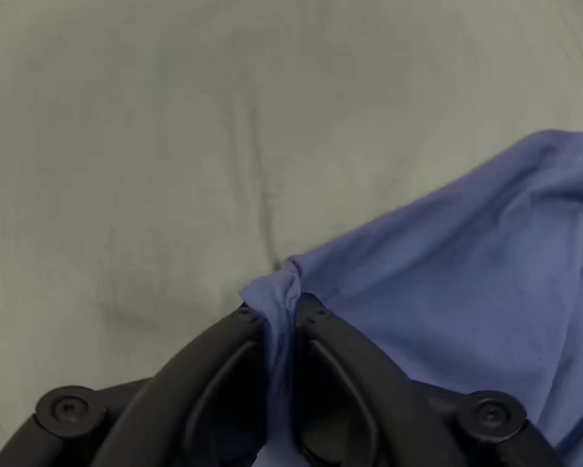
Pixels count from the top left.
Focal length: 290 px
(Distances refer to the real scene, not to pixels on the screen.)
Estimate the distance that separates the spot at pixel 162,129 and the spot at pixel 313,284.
~10.7cm

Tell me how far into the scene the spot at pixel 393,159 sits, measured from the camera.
~13.7cm

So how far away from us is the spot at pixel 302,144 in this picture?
~13.5cm

